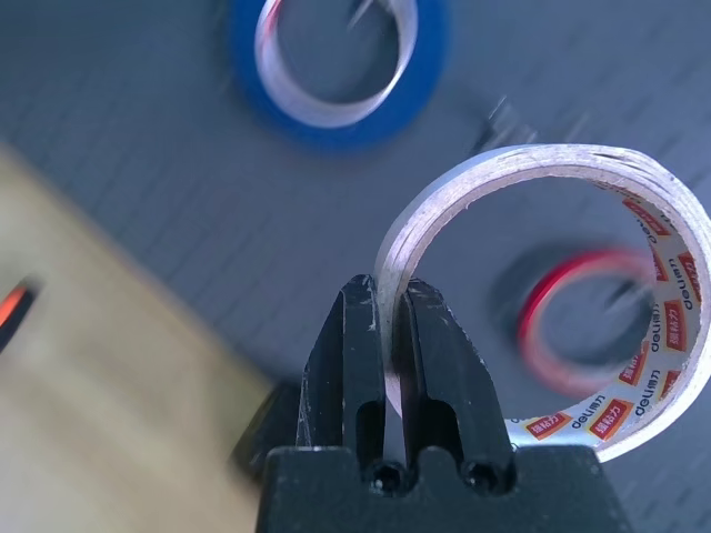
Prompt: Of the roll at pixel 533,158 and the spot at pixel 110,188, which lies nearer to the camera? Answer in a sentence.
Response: Comparing the roll at pixel 533,158 and the spot at pixel 110,188, the smaller distance from the camera belongs to the roll at pixel 533,158.

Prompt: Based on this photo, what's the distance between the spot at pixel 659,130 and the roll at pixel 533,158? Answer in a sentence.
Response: The real-world distance between the spot at pixel 659,130 and the roll at pixel 533,158 is approximately 17.4 cm.

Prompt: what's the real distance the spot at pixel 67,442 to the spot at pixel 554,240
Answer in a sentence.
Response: The distance from the spot at pixel 67,442 to the spot at pixel 554,240 is 28.8 cm.

